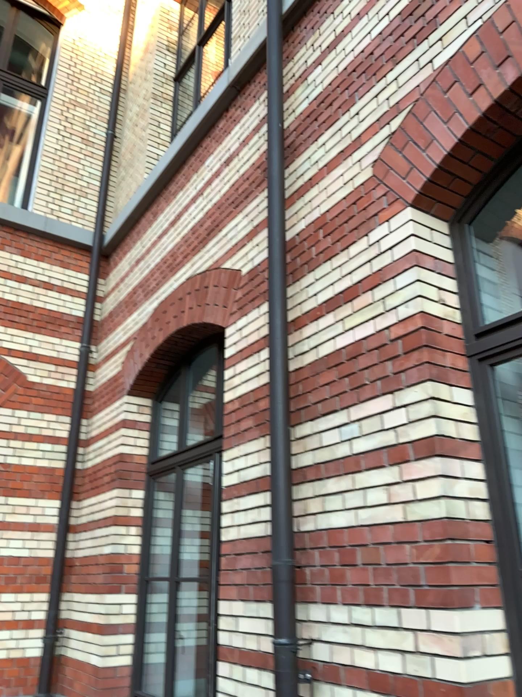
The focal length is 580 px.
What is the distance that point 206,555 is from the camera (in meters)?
3.67

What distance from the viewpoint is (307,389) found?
2713 mm

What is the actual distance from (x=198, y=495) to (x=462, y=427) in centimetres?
232

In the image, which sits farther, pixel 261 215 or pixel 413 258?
pixel 261 215

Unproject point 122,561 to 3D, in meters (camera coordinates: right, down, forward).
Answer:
(-1.07, 1.71, 4.52)

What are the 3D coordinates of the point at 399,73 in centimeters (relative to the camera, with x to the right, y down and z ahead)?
(65, -123, 268)

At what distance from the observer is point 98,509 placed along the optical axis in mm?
4566

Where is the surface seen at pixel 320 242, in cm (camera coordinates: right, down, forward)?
(31, -50, 292)

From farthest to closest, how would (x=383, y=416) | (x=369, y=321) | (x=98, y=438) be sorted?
(x=98, y=438)
(x=369, y=321)
(x=383, y=416)

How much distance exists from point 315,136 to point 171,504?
10.1ft

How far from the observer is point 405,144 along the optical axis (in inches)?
100.0

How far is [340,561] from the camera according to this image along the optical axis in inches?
90.4

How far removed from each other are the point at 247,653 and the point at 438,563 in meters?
1.20

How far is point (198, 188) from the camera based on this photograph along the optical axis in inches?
176

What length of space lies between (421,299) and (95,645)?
141 inches

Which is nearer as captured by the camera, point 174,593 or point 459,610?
point 459,610

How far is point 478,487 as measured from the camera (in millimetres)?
2086

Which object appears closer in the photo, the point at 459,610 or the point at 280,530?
the point at 459,610

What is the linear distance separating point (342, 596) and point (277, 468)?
582mm

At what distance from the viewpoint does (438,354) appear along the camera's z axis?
7.56ft

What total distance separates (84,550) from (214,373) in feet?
5.78

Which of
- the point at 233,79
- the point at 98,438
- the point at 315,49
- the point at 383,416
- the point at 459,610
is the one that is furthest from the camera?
the point at 98,438

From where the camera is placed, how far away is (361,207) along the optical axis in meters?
2.72
